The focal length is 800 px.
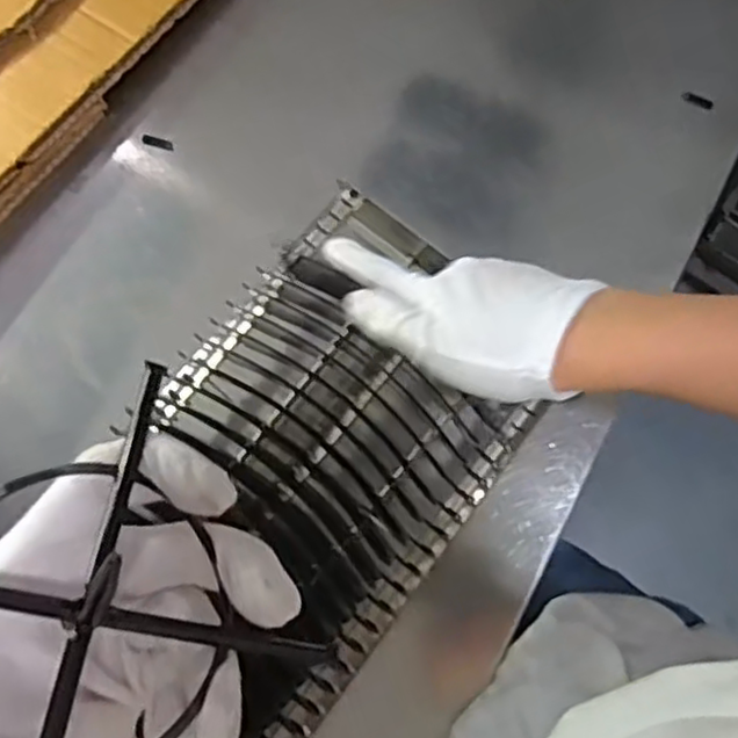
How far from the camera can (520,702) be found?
17.06 inches

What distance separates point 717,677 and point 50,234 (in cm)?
50.6

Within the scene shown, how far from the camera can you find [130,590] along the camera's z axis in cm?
27.8

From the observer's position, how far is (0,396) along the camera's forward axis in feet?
1.765

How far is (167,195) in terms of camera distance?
1.969 feet

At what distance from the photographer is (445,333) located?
38.1cm

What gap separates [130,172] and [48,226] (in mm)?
70

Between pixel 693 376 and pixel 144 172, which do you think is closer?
pixel 693 376

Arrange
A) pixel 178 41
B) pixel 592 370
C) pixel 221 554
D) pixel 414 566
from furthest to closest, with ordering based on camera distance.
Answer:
pixel 178 41 > pixel 414 566 > pixel 592 370 > pixel 221 554

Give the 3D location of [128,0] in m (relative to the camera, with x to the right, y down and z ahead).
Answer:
(-0.182, -0.281, 0.604)

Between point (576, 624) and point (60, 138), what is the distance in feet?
1.597

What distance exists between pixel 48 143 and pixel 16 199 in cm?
4.6

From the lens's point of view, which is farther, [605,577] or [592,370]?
[605,577]

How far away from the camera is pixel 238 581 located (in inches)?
10.11

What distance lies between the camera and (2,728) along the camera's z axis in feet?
0.772

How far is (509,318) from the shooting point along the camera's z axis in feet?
1.230

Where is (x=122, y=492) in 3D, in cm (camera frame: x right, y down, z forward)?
(-7.5, 3.7, 25.8)

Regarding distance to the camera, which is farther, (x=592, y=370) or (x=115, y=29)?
(x=115, y=29)

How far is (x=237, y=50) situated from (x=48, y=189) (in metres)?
0.182

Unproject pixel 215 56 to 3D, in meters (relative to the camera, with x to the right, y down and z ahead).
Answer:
(-0.123, -0.252, 0.634)

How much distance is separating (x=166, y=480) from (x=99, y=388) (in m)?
0.314

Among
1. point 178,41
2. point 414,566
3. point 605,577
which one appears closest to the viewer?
point 414,566

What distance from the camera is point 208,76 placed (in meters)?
0.635
